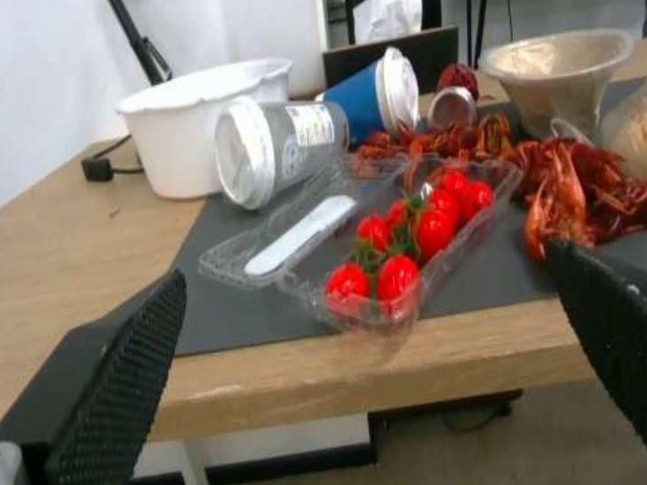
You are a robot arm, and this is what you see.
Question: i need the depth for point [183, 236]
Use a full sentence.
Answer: The distance between the camera and point [183, 236] comes out to 43.3 cm.

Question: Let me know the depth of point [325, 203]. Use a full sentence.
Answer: The z-distance from the camera to point [325, 203] is 41.9 cm.

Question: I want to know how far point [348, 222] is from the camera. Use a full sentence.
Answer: Point [348, 222] is at a depth of 34.1 cm.

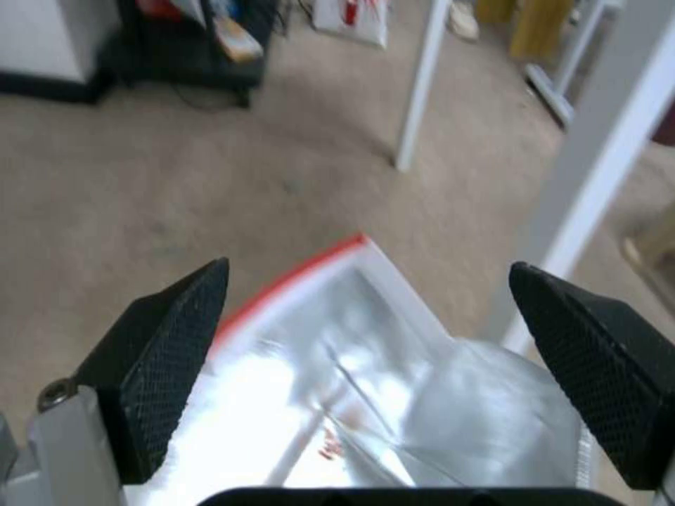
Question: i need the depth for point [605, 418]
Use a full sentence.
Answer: The distance between the camera and point [605, 418] comes out to 8.0 cm.

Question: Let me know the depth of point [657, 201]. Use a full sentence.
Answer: The z-distance from the camera to point [657, 201] is 94.1 cm.

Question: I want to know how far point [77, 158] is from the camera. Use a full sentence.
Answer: Point [77, 158] is at a depth of 74.6 cm.

